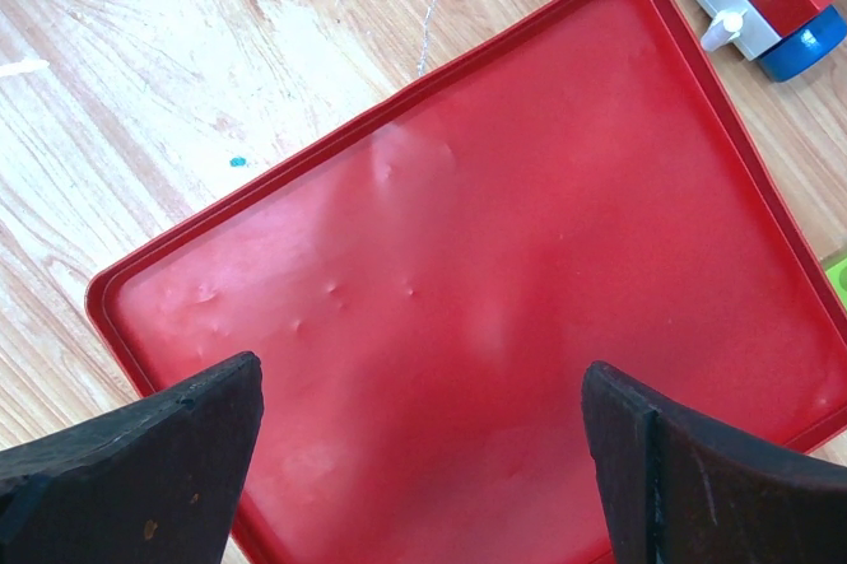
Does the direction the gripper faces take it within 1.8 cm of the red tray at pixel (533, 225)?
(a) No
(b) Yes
(a)
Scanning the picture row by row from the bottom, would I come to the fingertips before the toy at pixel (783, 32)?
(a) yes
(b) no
(a)
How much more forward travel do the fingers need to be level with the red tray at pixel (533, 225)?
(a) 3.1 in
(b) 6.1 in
(a)
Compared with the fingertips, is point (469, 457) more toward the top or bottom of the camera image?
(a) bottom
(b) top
(a)
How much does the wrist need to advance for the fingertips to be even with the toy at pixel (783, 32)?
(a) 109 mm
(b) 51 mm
(a)
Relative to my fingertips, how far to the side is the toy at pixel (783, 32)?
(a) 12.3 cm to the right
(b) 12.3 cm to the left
(a)
